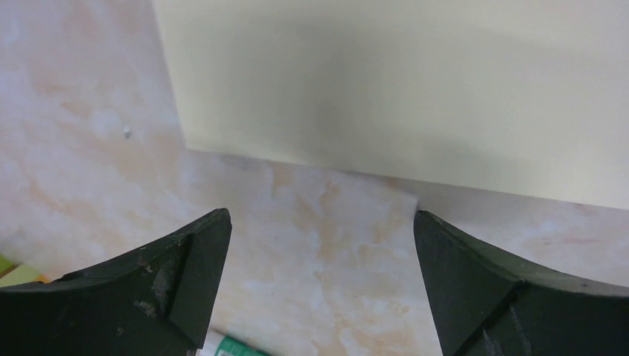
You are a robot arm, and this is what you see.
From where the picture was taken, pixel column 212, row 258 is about 5.0 in away.
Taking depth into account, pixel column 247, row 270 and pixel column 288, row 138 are 4.1 in apart.
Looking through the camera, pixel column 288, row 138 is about 6.0 in away.
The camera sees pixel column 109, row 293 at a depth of 2.6 in.
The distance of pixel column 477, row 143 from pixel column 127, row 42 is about 6.5 in.
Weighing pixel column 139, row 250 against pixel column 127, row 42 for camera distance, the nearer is pixel column 139, row 250.
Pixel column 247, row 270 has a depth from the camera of 8.3 in.
